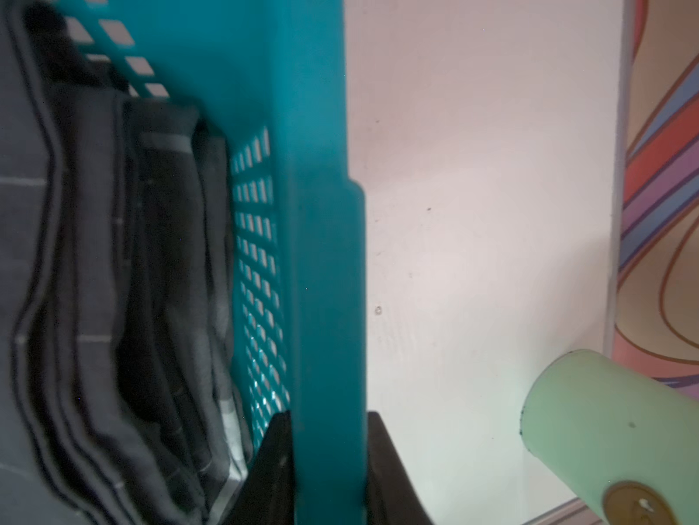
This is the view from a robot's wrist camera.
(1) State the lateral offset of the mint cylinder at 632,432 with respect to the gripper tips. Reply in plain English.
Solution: My estimate is 19.2 cm right.
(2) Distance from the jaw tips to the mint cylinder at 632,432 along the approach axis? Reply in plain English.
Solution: It's 6.4 cm.
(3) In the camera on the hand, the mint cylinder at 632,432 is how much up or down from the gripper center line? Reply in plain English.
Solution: Roughly 9.0 cm down.
